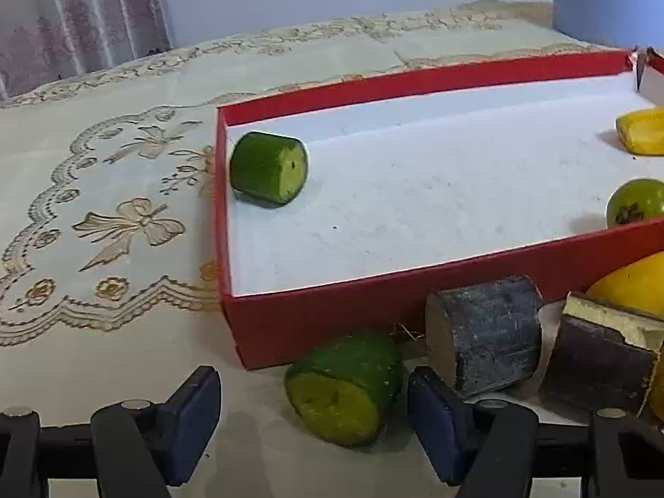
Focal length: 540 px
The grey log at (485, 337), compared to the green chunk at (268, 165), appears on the right side in the image.
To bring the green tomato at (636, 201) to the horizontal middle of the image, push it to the left.
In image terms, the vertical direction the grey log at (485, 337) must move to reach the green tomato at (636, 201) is up.
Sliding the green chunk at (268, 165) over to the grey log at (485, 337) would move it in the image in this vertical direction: down.
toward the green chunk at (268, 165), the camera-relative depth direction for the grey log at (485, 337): farther
